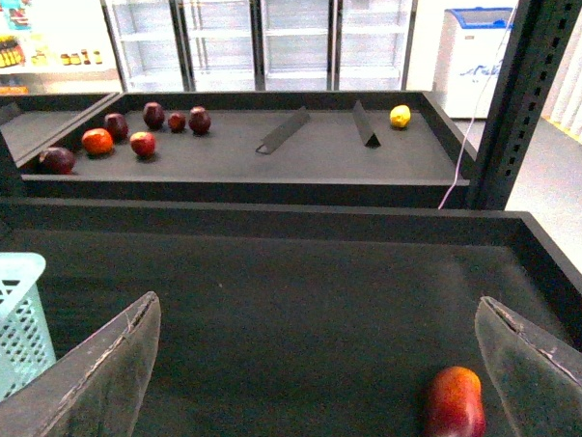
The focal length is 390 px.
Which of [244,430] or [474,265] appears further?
[474,265]

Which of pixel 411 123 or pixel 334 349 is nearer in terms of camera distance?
pixel 334 349

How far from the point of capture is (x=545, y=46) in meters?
0.609

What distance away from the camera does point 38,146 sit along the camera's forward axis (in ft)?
3.413

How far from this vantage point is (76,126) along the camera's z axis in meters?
1.165

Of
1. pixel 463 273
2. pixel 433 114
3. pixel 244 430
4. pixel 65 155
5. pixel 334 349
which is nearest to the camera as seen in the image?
pixel 244 430

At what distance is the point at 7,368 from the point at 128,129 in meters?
1.016

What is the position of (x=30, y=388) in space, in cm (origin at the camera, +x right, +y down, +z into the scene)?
(-4.4, 2.9, 6.4)

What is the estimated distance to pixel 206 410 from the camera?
0.499m

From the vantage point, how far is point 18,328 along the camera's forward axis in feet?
1.439

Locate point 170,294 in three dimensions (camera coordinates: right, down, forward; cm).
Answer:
(-21.4, 13.5, 67.7)

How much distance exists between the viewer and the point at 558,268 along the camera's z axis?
2.080ft

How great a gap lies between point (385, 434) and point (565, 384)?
17.92 inches

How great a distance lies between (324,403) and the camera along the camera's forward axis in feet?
1.651

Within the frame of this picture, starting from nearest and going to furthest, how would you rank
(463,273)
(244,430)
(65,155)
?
(244,430), (463,273), (65,155)

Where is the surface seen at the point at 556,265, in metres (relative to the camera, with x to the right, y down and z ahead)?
(0.442, 0.079, 0.640)

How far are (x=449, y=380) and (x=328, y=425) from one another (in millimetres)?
162

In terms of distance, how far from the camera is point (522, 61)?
64.5 centimetres

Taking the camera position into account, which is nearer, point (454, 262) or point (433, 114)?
point (454, 262)

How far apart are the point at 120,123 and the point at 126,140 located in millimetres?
54

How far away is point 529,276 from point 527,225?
0.317ft

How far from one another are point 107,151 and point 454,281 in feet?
3.293

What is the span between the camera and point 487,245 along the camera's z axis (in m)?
0.781
